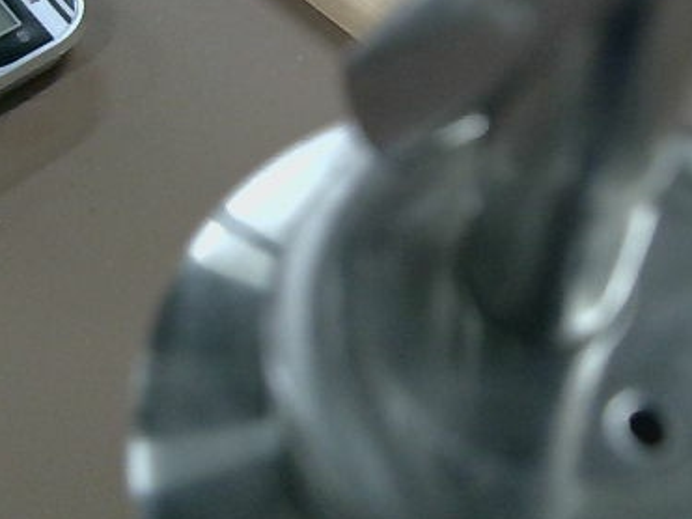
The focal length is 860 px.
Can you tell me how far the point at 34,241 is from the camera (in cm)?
28.5

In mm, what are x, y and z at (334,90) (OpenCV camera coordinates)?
(-4, -61, 305)

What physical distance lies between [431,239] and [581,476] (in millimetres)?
34

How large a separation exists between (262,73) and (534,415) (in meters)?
0.232

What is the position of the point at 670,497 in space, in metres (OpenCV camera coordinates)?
(0.036, 0.026, 0.098)

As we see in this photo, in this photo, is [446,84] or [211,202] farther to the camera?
[211,202]

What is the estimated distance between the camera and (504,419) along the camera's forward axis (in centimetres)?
10.3

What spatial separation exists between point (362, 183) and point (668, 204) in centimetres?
4.2

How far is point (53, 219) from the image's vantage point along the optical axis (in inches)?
11.34

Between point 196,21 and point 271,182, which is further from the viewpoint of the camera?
point 196,21

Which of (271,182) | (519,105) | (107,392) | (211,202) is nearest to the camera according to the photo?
(519,105)

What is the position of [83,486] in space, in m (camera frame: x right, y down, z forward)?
(-0.072, 0.062, 0.247)

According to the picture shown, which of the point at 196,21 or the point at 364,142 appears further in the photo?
the point at 196,21

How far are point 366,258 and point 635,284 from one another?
35 millimetres

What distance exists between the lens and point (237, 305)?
0.123 metres

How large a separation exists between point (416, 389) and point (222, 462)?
1.02 inches

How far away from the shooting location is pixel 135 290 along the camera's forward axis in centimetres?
27.4

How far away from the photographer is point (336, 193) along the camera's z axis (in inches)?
4.74

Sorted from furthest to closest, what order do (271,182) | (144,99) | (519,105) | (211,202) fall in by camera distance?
(144,99) → (211,202) → (271,182) → (519,105)

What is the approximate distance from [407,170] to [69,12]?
228 millimetres

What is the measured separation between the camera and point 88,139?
303 millimetres

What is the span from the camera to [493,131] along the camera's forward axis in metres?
0.090

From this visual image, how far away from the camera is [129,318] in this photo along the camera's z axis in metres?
0.269
